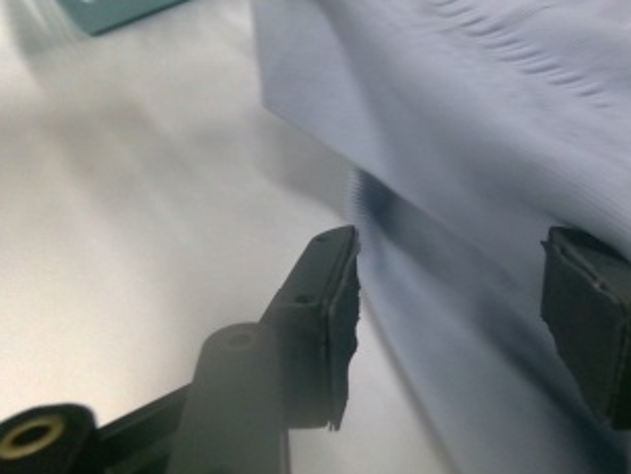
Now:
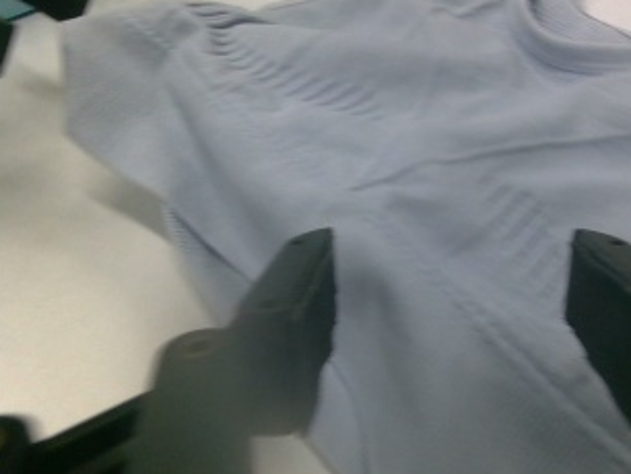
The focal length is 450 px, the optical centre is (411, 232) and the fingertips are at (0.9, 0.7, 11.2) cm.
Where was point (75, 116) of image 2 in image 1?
[271, 83]
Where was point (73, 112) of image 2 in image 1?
[269, 79]
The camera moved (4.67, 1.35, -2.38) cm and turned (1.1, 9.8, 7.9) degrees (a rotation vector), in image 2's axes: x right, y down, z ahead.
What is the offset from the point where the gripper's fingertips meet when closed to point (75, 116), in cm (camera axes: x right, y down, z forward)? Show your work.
In image 1: (271, 83)
Lens distortion: small
Without the rotation = (271, 83) rotated by (-1.1, -9.8, -7.9) degrees = (162, 109)
Disparity in x = 162 - 75 = 87 px
Pixels from centre = 162 - 411 = -249 px
Depth = (focal length * move right - pixels from centre * move ahead) / disparity = (450 * 4.67 - (-249) * (-2.38)) / 87 = (2101.5 - 592.62) / 87 = 1508.88 / 87 = 17.3 cm
Right of the camera ~ -13.1 cm
Down from the camera ~ -4.5 cm
From the fingertips = (right, down, depth) - fingertips = (-13.1, -4.5, 17.3) - (0.9, 0.7, 11.2) = (-14.0, -5.2, 6.1) cm
Between the fingers? no
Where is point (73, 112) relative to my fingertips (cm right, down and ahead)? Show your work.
In image 1: (269, 79)
Lens distortion: small
Without the rotation = (269, 79) rotated by (-1.1, -9.8, -7.9) degrees = (159, 105)
Disparity in x = 159 - 73 = 86 px
Pixels from centre = 159 - 411 = -252 px
Depth = (focal length * move right - pixels from centre * move ahead) / disparity = (450 * 4.67 - (-252) * (-2.38)) / 86 = (2101.5 - 599.76) / 86 = 1501.74 / 86 = 17.5 cm
Right of the camera = (x - centre x) * depth / focal length = (73 - 411) * 17.5 / 450 = -13.1 cm
Down from the camera = (y - centre y) * depth / focal length = (112 - 232) * 17.5 / 450 = -4.7 cm
From the fingertips = (right, down, depth) - fingertips = (-13.1, -4.7, 17.5) - (0.9, 0.7, 11.2) = (-14.0, -5.4, 6.3) cm
Between the fingers? no
